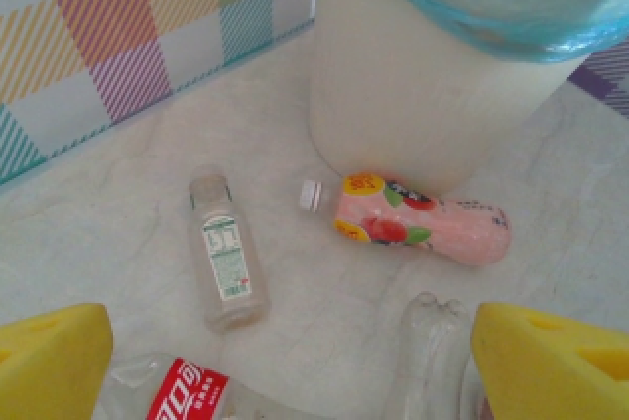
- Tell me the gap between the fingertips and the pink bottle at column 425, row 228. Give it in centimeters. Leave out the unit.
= 32.8
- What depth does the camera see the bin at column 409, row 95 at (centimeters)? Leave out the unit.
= 32.2
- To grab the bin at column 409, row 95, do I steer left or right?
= right
